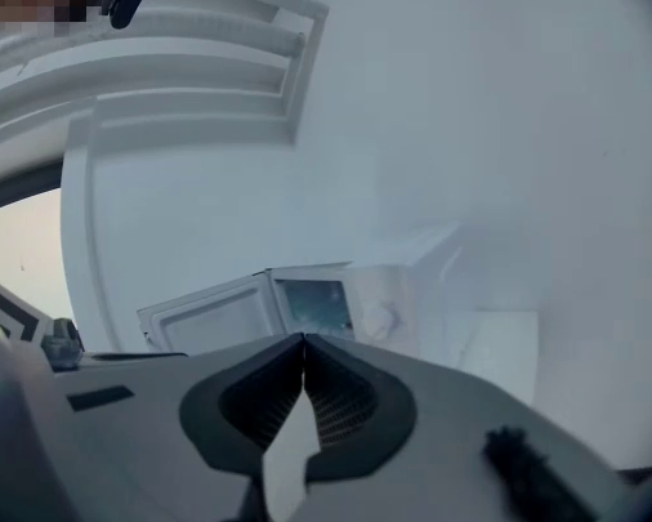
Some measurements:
how far away is the point at (396, 139) from the camera in this shot
I need it in cm.
~49.7 cm
What distance separates the point at (455, 123) from the camera in cm?
~36.4 cm
Could you check which is nearer to the camera, the point at (344, 62) or the point at (387, 80)?
the point at (387, 80)
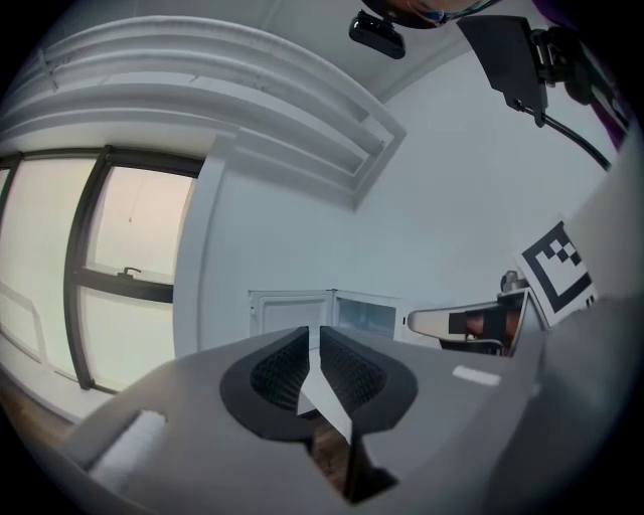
how far away is the point at (414, 297) from the camera in this shot
I need it in cm.
~68.1 cm
What distance separates the point at (283, 171) from the camera in cm?
~84.2 cm
Could you check which is nearer to the camera, the point at (227, 132) or the point at (399, 355)?
the point at (399, 355)
